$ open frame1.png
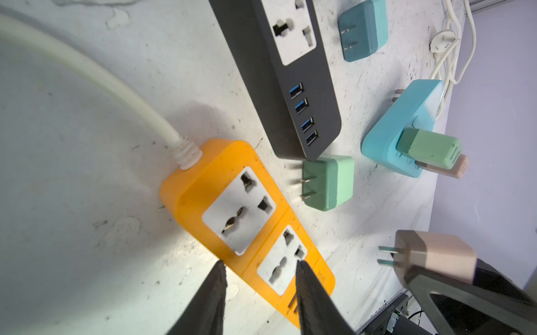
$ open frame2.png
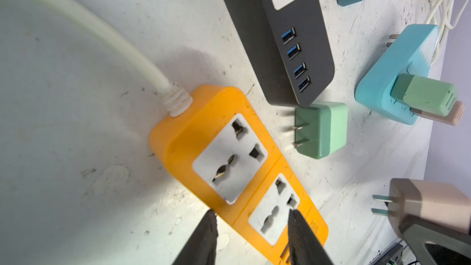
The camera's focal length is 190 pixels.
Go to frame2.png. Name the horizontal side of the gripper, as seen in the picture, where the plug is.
right
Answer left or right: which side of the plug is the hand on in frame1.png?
left
